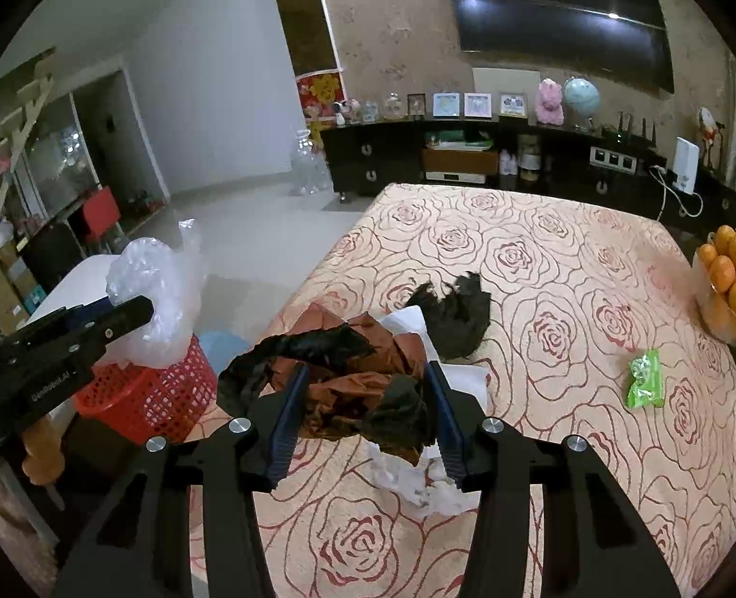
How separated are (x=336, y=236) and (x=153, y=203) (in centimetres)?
337.7

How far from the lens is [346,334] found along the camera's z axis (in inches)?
4.87

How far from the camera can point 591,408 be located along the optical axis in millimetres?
194

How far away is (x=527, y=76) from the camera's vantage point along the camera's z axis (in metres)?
1.036

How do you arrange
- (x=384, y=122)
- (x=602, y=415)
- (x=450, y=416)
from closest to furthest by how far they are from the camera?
(x=450, y=416) → (x=602, y=415) → (x=384, y=122)

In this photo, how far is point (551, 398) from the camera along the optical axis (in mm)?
214

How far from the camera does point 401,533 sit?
16.0 centimetres

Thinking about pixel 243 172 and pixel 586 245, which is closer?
pixel 586 245

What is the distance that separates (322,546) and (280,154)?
2.384 metres

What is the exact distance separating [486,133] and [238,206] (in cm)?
176.4

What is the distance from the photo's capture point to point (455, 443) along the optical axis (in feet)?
0.239

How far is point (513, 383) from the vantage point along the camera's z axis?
0.236m

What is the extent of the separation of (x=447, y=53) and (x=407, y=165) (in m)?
0.750

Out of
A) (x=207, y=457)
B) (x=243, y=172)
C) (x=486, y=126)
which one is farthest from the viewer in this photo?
(x=243, y=172)

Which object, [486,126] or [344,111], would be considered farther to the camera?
[344,111]

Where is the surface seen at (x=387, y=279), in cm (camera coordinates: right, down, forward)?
(2.5, -2.5, 37.7)

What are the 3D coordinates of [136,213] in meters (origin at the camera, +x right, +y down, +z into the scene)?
(-3.245, -1.201, 3.053)

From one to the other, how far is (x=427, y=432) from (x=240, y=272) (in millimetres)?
1334

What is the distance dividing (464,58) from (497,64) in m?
0.187

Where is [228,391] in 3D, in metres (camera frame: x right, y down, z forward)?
(-0.065, 0.043, 0.121)

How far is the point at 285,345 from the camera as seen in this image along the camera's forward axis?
0.404ft

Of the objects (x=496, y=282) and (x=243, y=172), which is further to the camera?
(x=243, y=172)

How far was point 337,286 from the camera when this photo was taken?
38.3 cm
